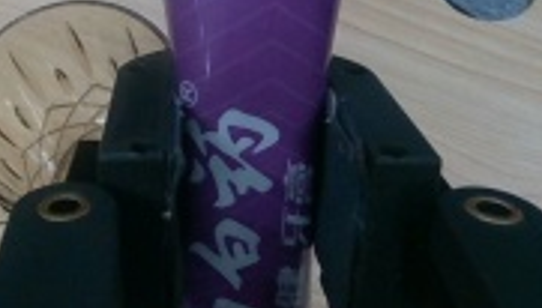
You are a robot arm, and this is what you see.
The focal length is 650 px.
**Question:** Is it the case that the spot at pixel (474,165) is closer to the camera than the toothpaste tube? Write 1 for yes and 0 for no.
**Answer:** 0

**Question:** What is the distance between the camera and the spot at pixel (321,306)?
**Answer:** 28.6 centimetres

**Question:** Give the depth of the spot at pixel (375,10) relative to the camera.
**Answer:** 33.7 centimetres

